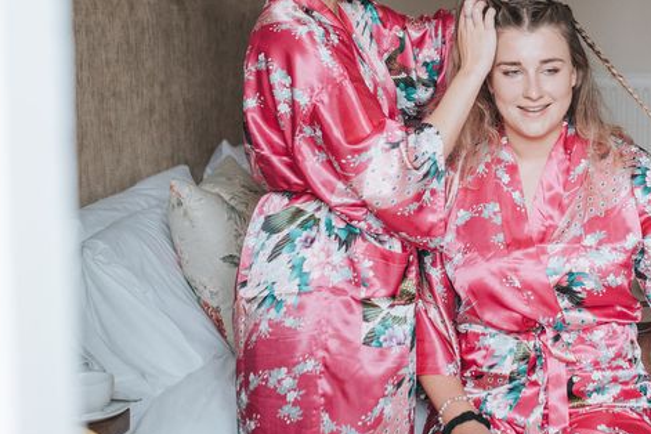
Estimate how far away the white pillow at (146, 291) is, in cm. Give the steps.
Edge pixels: (101, 229), (172, 384)
Real size: about 31.9 cm
Apparent size = sqrt((172 - 101)^2 + (384 - 229)^2) = 170 px
Focal length: about 1070 px
Distance from the camera = focal length * real size / apparent size = 1070 * 31.9 / 170 = 200.8 cm
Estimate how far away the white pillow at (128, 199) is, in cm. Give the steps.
Edge pixels: (79, 226), (191, 173)
Real size: about 26.8 cm
Apparent size = sqrt((191 - 79)^2 + (226 - 173)^2) = 124 px
Distance from the camera = focal length * real size / apparent size = 1070 * 26.8 / 124 = 231.3 cm
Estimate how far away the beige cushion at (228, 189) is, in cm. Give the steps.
Edge pixels: (204, 175), (252, 214)
Real size: about 13.4 cm
Apparent size = sqrt((252 - 204)^2 + (214 - 175)^2) = 62 px
Distance from the camera = focal length * real size / apparent size = 1070 * 13.4 / 62 = 231.3 cm
